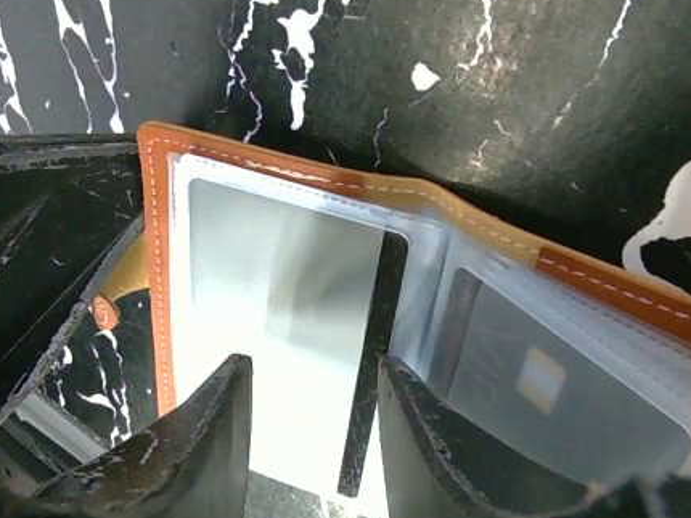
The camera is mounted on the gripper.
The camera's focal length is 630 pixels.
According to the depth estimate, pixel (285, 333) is 15.6 cm from the camera.
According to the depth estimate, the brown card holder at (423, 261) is 13.4 cm from the camera.
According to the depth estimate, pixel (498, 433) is 12.7 cm from the camera.
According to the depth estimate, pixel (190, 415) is 10.2 cm from the camera.
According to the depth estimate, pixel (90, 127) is 19.2 cm from the camera.
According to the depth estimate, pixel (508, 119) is 12.3 cm from the camera.
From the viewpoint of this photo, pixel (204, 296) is 16.2 cm away.
